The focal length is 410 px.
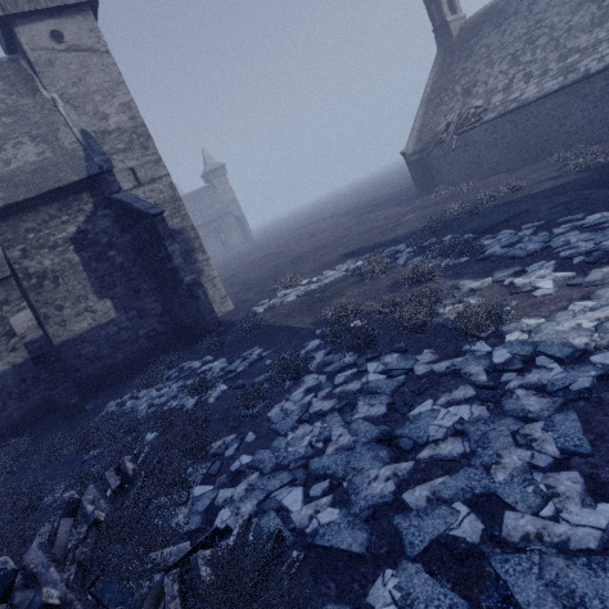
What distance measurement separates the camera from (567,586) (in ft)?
9.84

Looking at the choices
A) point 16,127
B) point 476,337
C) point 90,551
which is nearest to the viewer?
point 90,551

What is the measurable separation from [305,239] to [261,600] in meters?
32.5

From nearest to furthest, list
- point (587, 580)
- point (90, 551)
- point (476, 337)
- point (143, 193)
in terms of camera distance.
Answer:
point (587, 580) → point (90, 551) → point (476, 337) → point (143, 193)

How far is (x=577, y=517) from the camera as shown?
3435mm

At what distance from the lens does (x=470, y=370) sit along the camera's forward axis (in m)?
5.89

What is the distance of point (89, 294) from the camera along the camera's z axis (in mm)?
13667

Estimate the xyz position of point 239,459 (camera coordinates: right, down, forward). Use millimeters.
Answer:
(-988, 2286, 6153)

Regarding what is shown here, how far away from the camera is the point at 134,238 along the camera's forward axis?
46.3ft

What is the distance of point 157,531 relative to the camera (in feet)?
16.5

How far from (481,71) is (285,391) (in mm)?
24236

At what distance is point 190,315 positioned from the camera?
14.5 metres

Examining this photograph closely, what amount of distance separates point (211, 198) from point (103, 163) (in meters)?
64.8

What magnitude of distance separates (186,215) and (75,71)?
23.1 ft

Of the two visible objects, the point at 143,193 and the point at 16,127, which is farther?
the point at 143,193

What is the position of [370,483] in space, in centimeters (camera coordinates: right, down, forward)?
(69, 192, 461)

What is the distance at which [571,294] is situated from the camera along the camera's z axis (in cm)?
696

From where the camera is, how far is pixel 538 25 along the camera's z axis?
21158 mm

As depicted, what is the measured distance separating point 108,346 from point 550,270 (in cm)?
1308

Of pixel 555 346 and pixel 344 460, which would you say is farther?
pixel 555 346

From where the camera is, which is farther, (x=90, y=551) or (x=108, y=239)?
(x=108, y=239)

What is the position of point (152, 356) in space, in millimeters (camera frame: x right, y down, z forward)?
(-5614, 1883, 14720)

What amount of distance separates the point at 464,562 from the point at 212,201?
77033 mm
